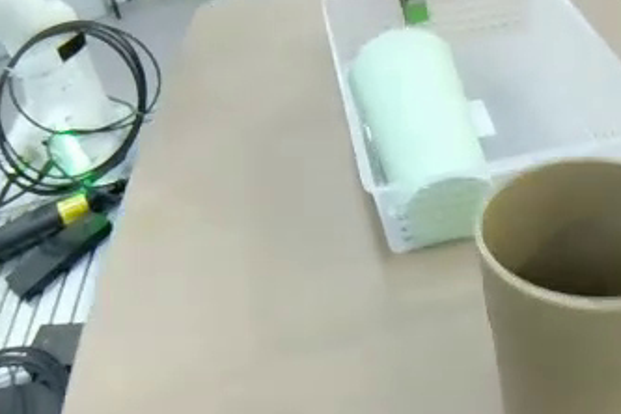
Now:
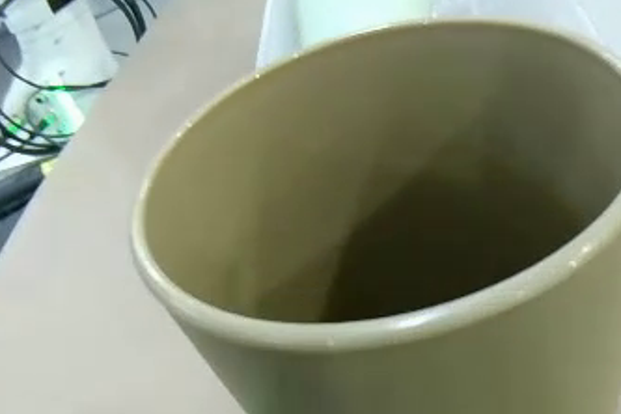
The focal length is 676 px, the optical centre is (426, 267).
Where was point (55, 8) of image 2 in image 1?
[64, 57]
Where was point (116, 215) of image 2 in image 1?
[207, 253]
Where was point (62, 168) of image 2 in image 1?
[132, 217]
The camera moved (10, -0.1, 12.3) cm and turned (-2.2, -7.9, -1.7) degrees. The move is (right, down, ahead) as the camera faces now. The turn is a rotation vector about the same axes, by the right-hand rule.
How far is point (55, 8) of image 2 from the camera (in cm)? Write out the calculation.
In image 1: (64, 57)
Lens distortion: too large to triangulate
Depth by eye ≈ 72.0 cm
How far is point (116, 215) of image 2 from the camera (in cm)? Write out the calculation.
In image 1: (207, 253)
Lens distortion: too large to triangulate
Depth by eye ≈ 40.1 cm
